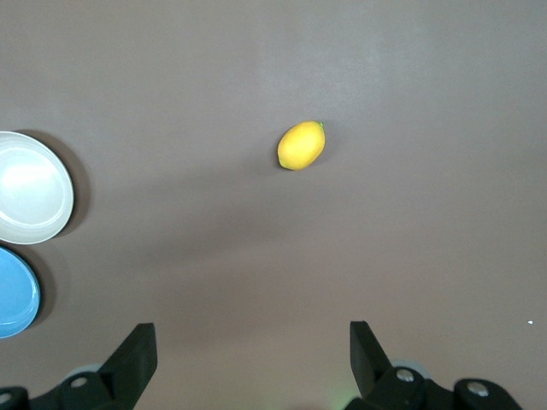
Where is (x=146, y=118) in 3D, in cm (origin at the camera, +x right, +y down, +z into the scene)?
(-21.7, -14.8, 55.4)

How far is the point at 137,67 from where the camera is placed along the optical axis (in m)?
0.536

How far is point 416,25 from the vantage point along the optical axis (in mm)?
513

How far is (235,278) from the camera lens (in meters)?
0.620

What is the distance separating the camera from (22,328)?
0.621 metres

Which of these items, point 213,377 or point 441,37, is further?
point 213,377

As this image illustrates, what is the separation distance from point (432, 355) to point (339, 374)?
0.619 feet

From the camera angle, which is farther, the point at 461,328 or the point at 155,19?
the point at 461,328

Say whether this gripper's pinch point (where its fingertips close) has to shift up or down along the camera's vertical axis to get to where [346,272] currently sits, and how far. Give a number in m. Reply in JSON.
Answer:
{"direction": "down", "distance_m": 0.062}

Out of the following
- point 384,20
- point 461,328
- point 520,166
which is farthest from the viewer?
point 461,328

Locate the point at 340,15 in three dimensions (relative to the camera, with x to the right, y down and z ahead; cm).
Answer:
(10.1, -29.8, 51.2)

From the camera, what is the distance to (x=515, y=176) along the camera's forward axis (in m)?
0.566

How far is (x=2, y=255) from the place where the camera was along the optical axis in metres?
0.602

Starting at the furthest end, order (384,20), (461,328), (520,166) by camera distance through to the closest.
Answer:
(461,328)
(520,166)
(384,20)

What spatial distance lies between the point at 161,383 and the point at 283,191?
47.6 centimetres

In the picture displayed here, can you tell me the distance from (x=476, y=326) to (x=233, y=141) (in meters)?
0.580

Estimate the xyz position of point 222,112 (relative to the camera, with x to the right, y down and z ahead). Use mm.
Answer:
(-88, -157, 551)

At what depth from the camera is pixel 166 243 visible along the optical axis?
606 millimetres

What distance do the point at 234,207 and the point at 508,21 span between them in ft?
1.735

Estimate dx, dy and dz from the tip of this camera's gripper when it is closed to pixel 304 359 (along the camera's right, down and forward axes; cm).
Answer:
(6.9, 24.6, 49.5)

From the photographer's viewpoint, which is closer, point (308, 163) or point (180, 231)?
point (308, 163)

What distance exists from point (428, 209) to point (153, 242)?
0.499 m

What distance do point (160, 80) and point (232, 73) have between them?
0.119 m

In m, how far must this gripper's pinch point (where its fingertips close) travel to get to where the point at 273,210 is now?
0.428

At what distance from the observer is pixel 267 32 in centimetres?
52.0

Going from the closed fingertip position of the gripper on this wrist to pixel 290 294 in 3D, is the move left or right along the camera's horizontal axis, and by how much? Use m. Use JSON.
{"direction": "right", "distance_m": 0.038}

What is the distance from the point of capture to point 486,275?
0.611m
